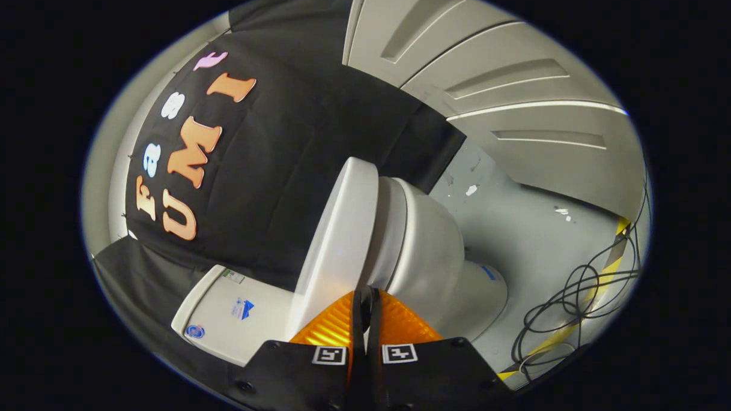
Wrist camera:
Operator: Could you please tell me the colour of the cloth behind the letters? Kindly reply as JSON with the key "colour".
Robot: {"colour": "black"}
Operator: Which has the larger depth value, the tank at pixel (229, 318) or the grey floor at pixel (518, 230)? Use a full sentence.
Robot: Between the tank at pixel (229, 318) and the grey floor at pixel (518, 230), the more distant from the lens is the grey floor.
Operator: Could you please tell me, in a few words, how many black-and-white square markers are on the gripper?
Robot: Two markers
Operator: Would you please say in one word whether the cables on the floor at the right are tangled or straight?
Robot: Tangled
